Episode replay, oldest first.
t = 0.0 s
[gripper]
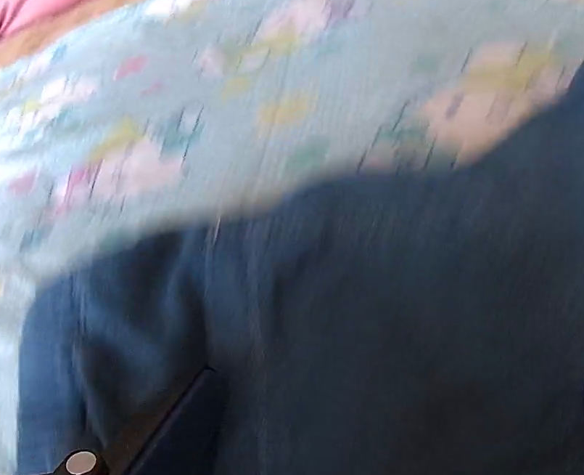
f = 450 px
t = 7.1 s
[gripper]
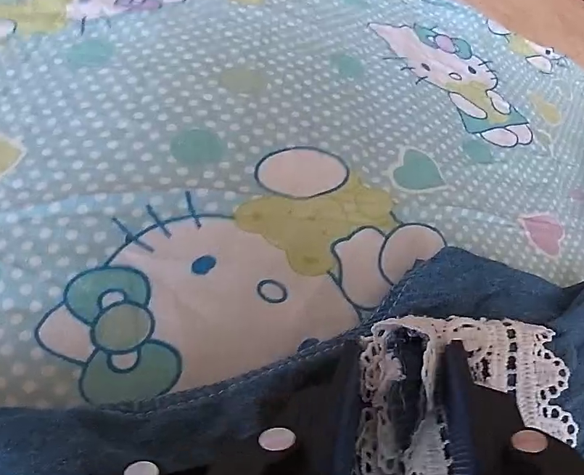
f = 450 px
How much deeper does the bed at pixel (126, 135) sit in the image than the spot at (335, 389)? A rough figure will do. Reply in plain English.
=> Depth difference is 6 centimetres.
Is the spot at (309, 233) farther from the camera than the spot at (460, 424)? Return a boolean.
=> true
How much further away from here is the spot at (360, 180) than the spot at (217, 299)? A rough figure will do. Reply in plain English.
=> Roughly 4 centimetres.
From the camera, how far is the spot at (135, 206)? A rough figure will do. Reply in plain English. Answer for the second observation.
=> Approximately 14 centimetres.
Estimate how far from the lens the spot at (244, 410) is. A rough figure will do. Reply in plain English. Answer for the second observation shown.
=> I'd say 11 centimetres.
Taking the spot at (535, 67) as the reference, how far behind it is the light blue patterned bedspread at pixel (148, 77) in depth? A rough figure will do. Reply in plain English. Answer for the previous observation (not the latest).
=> The light blue patterned bedspread at pixel (148, 77) is 12 centimetres farther back.
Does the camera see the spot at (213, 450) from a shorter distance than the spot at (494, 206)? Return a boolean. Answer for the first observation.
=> true
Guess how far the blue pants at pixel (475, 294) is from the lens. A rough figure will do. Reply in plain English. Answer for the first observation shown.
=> Somewhere near 12 centimetres.
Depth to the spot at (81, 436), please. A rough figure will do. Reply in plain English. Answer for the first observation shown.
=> I'd estimate 10 centimetres.
